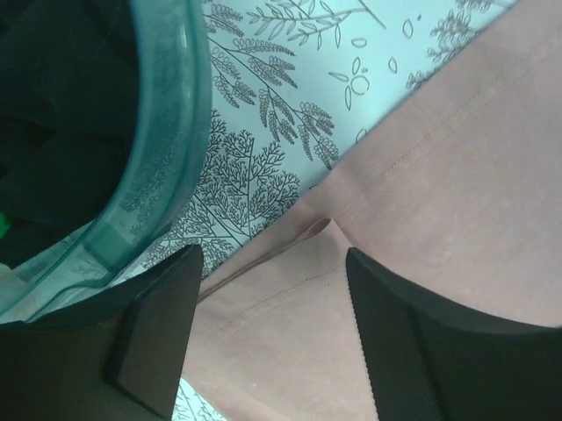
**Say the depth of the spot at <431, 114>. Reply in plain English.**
15.5 centimetres or so.

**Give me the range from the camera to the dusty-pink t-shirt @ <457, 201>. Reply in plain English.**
About 16.6 centimetres from the camera.

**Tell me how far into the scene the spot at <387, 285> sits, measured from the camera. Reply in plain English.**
9.9 centimetres from the camera.

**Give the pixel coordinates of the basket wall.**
<172, 148>

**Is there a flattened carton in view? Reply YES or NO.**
NO.

